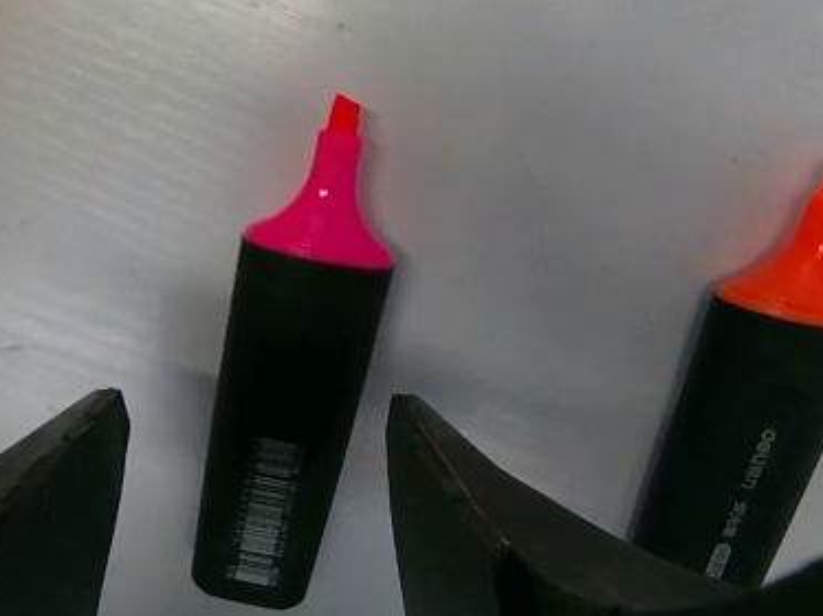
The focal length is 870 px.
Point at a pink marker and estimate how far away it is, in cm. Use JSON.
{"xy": [313, 267], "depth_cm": 14.8}
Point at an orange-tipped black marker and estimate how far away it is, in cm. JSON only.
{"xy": [786, 328], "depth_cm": 14.5}
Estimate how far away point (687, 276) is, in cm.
15.8
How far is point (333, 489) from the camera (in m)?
0.168
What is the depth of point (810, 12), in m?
0.145
